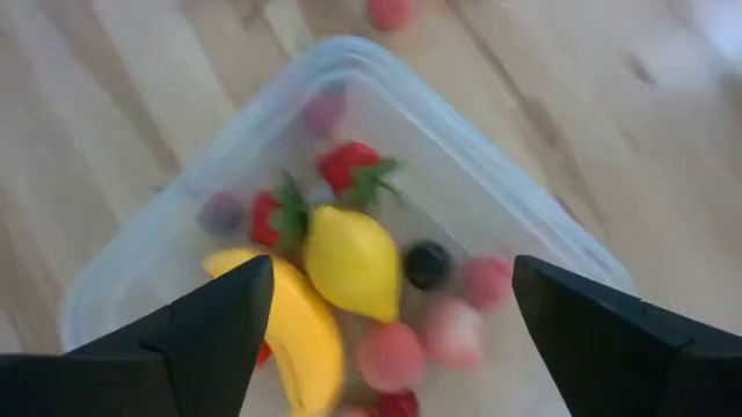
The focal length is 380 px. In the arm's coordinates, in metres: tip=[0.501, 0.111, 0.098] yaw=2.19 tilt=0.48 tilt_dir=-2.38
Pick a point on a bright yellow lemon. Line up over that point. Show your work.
Bright yellow lemon: at (353, 263)
Going straight down, the gripper lands at: (402, 263)
Offset right in the image ~ -0.022 m
Offset up in the image ~ 0.001 m
Image right, in the arm's axes = (cos(yaw), sin(yaw)) = (cos(2.19), sin(2.19)) = (-0.580, 0.814)
Image up, in the arm's axes = (-sin(yaw), cos(yaw)) = (-0.814, -0.580)
Move = offset right * image right + offset up * image up = -0.022 * (-0.580, 0.814) + 0.001 * (-0.814, -0.580) = (0.012, -0.018) m
New position = tip + move = (0.501, 0.111) + (0.012, -0.018) = (0.513, 0.093) m
Distance to move = sqrt(0.012**2 + (-0.018)**2) = 0.022 m
Lined up before the move (within 0.02 m)? 0.022 >= 0.02, so no
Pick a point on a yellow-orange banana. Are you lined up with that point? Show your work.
Yellow-orange banana: at (288, 328)
Going straight down, the gripper lands at: (402, 263)
Offset right in the image ~ -0.051 m
Offset up in the image ~ -0.029 m
Image right, in the arm's axes = (cos(yaw), sin(yaw)) = (cos(2.19), sin(2.19)) = (-0.580, 0.814)
Image up, in the arm's axes = (-sin(yaw), cos(yaw)) = (-0.814, -0.580)
Move = offset right * image right + offset up * image up = -0.051 * (-0.580, 0.814) + (-0.029) * (-0.814, -0.580) = (0.053, -0.025) m
New position = tip + move = (0.501, 0.111) + (0.053, -0.025) = (0.554, 0.086) m
Distance to move = sqrt(0.053**2 + (-0.025)**2) = 0.059 m
Lined up (within 0.02 m)? 0.059 >= 0.02, so no
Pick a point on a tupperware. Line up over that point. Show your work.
Tupperware: at (151, 264)
Going straight down, the gripper lands at: (402, 263)
Offset right in the image ~ -0.137 m
Offset up in the image ~ -0.002 m
Image right, in the arm's axes = (cos(yaw), sin(yaw)) = (cos(2.19), sin(2.19)) = (-0.580, 0.814)
Image up, in the arm's axes = (-sin(yaw), cos(yaw)) = (-0.814, -0.580)
Move = offset right * image right + offset up * image up = -0.137 * (-0.580, 0.814) + (-0.002) * (-0.814, -0.580) = (0.081, -0.110) m
New position = tip + move = (0.501, 0.111) + (0.081, -0.110) = (0.582, 0.001) m
Distance to move = sqrt(0.081**2 + (-0.110)**2) = 0.137 m
Lined up before the move (within 0.02 m)? 0.137 >= 0.02, so no
